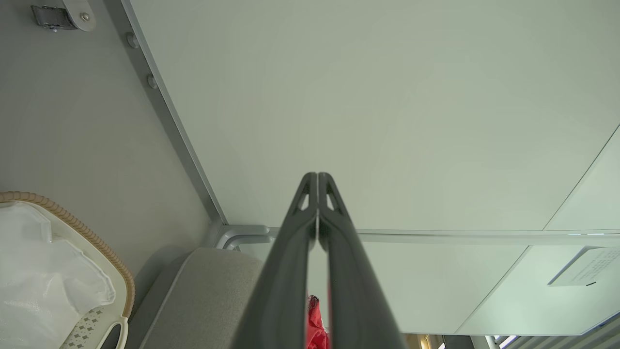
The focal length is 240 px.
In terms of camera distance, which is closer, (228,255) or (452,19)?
(452,19)

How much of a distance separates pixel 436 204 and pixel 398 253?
11.03 inches

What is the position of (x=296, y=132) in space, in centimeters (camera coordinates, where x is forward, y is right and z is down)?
(64.1, -4.1, -9.0)

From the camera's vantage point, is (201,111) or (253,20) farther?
(201,111)

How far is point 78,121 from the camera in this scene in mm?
447

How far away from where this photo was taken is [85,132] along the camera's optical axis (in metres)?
0.462

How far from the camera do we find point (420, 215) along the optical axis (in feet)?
2.590

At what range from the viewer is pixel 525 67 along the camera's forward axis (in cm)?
47.2

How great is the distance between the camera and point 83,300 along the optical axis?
14.58 inches

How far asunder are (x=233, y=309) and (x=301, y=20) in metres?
0.633

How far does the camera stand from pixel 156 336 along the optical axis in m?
0.464

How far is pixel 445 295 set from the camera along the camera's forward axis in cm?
107.6

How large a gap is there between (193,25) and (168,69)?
5.11 inches

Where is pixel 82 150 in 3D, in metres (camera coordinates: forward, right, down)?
(0.453, -0.465, -0.029)

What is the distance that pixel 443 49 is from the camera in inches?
18.69

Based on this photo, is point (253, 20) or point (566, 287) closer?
point (253, 20)

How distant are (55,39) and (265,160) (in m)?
0.505

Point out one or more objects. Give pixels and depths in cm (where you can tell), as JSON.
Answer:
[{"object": "red jerseys", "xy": [316, 320]}, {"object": "sofa", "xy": [204, 291], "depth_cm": 53.7}, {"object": "basket", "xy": [72, 223], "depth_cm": 31.0}]
